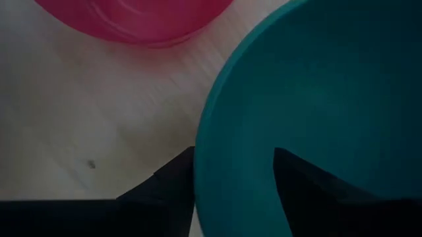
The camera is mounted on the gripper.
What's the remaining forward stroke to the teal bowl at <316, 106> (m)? roughly 0.025 m
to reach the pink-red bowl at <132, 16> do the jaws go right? no
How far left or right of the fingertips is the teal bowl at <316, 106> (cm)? right: 5.0 cm
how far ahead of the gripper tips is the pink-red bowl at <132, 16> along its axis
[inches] roughly 2.2 in
